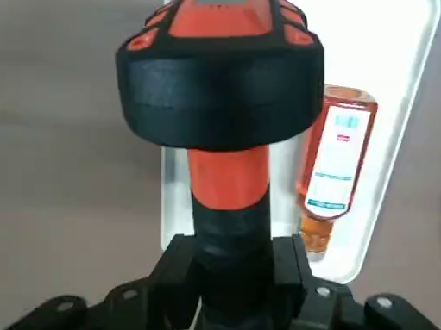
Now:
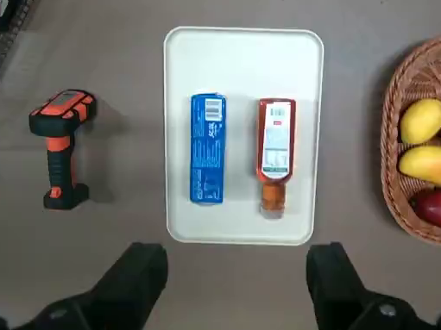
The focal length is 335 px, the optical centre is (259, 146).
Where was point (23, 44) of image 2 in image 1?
out of view
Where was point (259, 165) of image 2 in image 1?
[302, 192]
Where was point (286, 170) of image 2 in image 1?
[343, 206]
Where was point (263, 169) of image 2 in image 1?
[308, 201]
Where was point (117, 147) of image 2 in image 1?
[96, 131]
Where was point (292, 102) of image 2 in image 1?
[373, 107]
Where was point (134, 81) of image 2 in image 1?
[119, 34]
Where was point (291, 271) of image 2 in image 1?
hidden
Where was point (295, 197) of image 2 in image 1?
[344, 226]
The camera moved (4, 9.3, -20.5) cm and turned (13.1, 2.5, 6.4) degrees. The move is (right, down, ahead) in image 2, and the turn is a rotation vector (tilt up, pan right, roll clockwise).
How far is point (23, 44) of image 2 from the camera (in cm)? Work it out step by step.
Match in image 1: out of view, so can't triangulate
Estimated depth ≈ 55.9 cm
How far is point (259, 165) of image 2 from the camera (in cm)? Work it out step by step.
Match in image 1: (302, 192)
Lens distortion: small
Corrected for the turn = (302, 192) rotated by (-13.1, -2.5, -6.4) degrees = (299, 269)
Parallax in y = 269 - 165 = 104 px
Pixels from centre = 269 - 146 = 123 px
Depth = (focal length * move down - pixels from centre * move ahead) / parallax = (335 * 9.3 - 123 * (-20.5)) / 104 = (3115.5 - (-2521.5)) / 104 = 5637 / 104 = 54.2 cm
